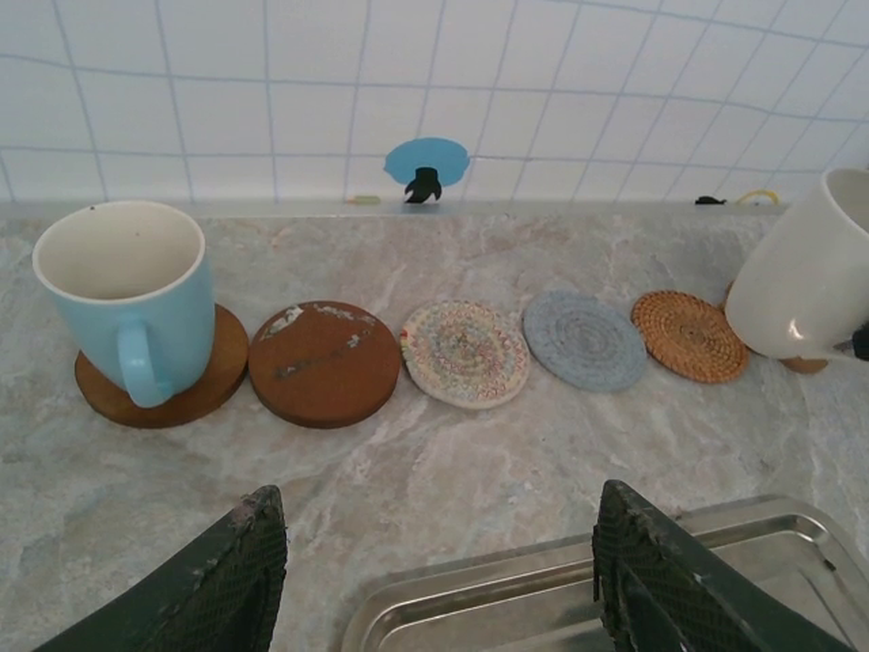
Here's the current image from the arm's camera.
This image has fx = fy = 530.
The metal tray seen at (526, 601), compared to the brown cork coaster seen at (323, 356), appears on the right side in the image.
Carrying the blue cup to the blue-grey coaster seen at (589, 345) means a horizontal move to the right in the frame.
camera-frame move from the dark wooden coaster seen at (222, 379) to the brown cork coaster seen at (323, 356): 64 mm to the right, 14 mm up and 27 mm forward
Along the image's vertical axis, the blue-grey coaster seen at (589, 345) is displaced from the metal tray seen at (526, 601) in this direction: up.
